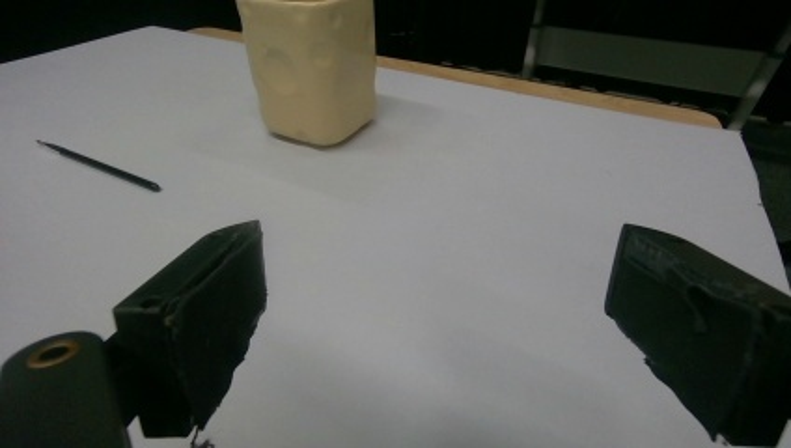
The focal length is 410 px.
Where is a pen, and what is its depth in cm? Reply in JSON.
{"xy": [68, 154], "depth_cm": 33.0}
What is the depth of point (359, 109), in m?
0.340
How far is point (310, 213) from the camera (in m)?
0.273
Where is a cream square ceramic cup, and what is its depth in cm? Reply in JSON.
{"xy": [308, 36], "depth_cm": 27.6}
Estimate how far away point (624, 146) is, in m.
0.344
